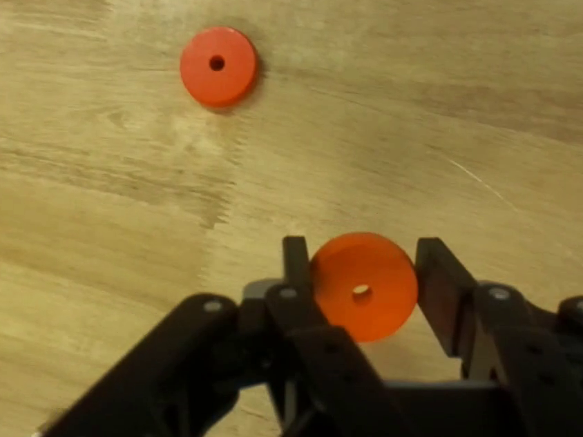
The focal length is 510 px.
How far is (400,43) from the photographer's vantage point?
0.777ft

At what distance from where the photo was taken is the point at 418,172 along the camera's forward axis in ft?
0.778

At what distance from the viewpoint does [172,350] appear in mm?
101

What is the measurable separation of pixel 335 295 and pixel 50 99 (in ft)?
0.600

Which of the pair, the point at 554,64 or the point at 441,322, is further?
the point at 554,64

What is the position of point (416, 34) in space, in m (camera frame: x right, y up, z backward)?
(0.057, 0.085, -0.236)

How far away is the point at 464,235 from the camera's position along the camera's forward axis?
23.6cm

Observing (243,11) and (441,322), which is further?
(243,11)

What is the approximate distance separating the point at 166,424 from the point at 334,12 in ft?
0.672

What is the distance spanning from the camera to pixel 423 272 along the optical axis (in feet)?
0.528

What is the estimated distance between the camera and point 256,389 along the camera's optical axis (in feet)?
0.799

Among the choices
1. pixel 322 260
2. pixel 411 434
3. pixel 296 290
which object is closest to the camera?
pixel 411 434

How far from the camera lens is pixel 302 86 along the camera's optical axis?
9.47 inches

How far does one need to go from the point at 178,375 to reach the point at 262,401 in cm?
15.9

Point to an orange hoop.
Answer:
[371,316]

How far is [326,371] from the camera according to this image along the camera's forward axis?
0.298 ft

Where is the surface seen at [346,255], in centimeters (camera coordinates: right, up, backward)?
(1.7, -1.1, -15.7)

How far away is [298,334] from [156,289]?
0.160 m
